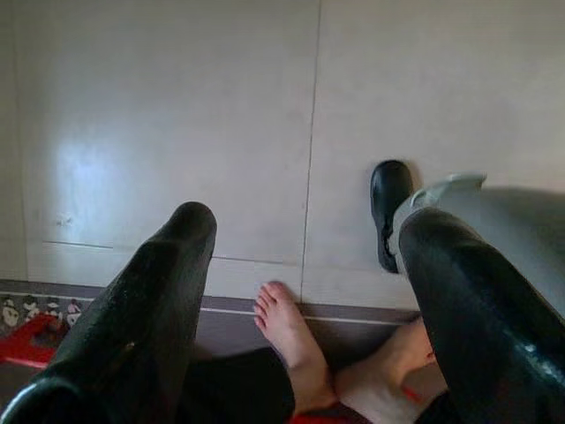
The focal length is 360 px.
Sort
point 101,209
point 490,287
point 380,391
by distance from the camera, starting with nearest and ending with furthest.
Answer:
point 490,287
point 380,391
point 101,209

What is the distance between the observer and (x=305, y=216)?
2.185ft

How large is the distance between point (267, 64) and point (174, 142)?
22.5 cm

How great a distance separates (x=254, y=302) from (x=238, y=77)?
1.377 ft

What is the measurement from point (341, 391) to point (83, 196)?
62.7cm

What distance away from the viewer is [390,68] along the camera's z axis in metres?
0.61

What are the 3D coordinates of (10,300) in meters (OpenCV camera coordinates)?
(-0.584, 0.193, 0.759)

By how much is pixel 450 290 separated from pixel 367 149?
576 millimetres

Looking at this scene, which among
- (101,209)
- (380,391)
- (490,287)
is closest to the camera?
(490,287)

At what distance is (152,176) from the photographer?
705mm

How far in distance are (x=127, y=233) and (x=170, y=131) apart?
0.756ft

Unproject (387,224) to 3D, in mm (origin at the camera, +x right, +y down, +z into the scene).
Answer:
(165, 25, 594)

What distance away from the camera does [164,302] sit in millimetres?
63

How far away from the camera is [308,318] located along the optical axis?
2.300 ft

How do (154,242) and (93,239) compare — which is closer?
(154,242)

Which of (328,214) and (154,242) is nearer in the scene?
(154,242)

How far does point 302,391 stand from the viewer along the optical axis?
61.0cm

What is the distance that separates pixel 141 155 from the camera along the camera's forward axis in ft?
2.30

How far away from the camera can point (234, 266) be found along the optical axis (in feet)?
2.34

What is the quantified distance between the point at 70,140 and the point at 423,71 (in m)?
0.68

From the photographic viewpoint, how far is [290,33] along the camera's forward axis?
61.9 centimetres

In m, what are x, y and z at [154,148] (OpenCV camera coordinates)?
(-0.255, -0.117, 0.694)

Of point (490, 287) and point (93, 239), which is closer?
point (490, 287)
